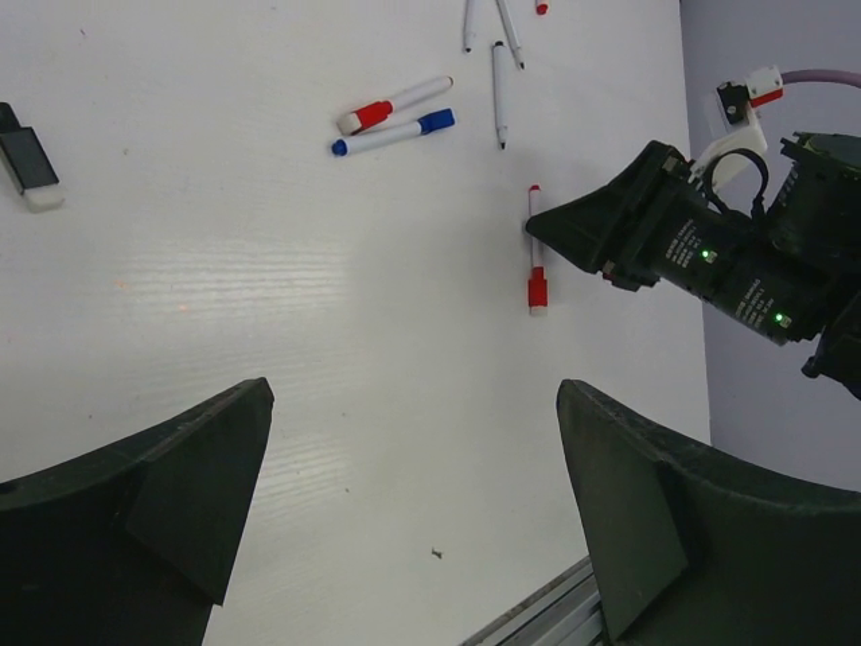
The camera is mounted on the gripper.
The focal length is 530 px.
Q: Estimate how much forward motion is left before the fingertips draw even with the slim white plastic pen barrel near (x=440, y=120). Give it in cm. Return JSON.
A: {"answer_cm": 26.1}
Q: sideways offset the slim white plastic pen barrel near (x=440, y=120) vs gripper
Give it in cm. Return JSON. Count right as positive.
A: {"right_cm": 1.1}
